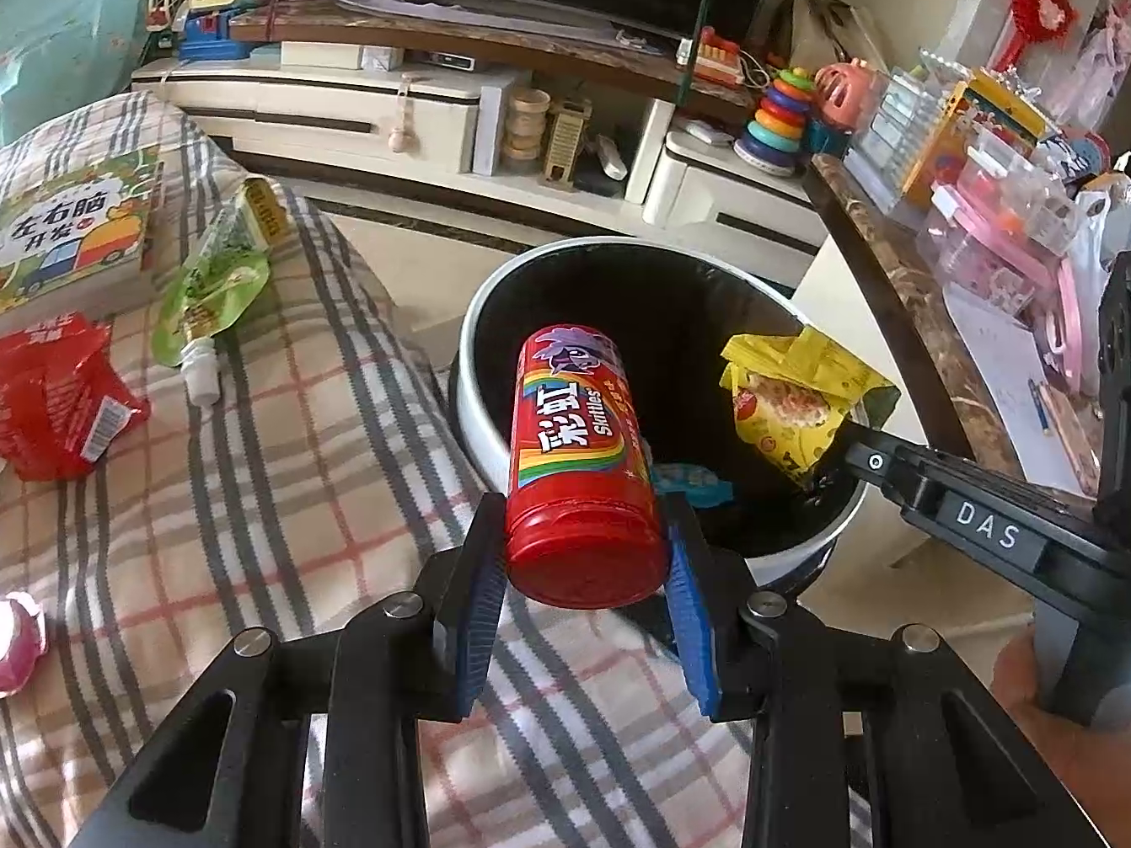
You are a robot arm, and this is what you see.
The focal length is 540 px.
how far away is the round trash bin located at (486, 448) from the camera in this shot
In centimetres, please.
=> Its depth is about 18.4 cm.
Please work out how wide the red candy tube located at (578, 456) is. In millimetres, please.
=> Maybe 31 mm.
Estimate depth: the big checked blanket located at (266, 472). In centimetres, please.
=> Roughly 17.1 cm.
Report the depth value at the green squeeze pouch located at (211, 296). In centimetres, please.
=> Approximately 19.6 cm.
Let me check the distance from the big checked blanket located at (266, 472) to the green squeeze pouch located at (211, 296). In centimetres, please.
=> I get 9.0 cm.
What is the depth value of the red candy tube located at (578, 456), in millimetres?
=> Depth: 112 mm.
